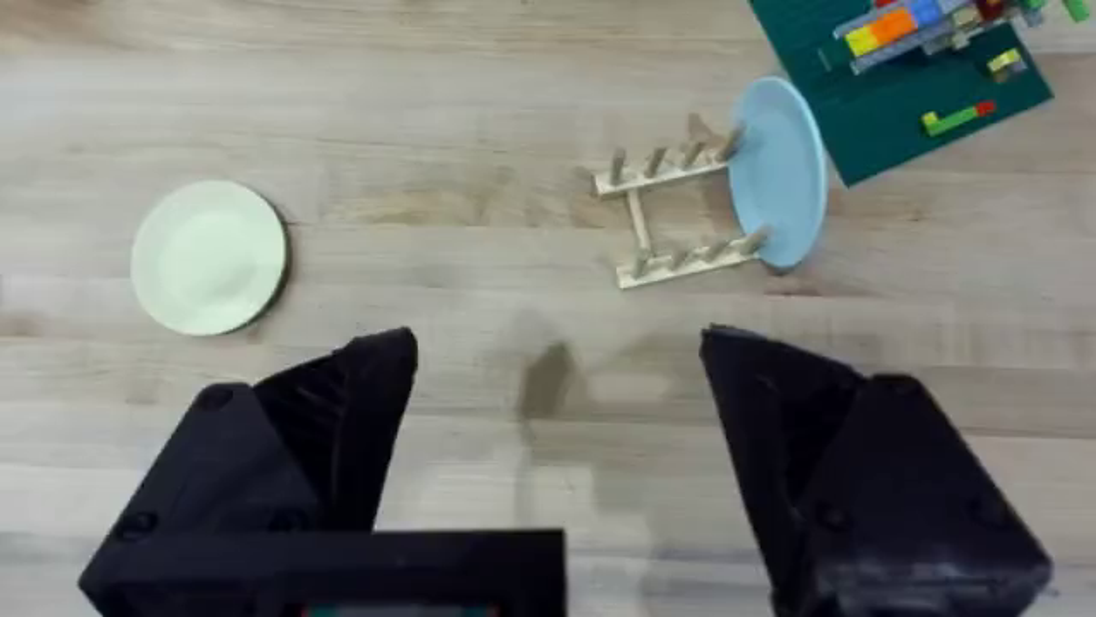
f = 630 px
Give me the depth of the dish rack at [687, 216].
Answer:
448 mm
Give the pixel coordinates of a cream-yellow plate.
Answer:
[211, 257]
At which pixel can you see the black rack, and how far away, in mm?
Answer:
Not in the image
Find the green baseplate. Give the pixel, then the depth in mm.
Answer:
[891, 86], 450 mm
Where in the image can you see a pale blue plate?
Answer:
[783, 172]
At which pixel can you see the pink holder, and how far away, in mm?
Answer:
Not visible
